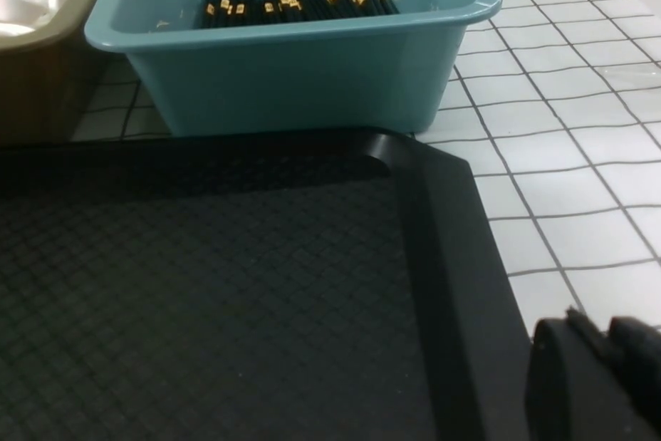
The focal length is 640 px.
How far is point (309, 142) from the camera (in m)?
0.402
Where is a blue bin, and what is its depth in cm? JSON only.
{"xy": [308, 77], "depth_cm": 37.1}
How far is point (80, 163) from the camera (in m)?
0.402
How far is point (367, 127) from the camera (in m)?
0.411
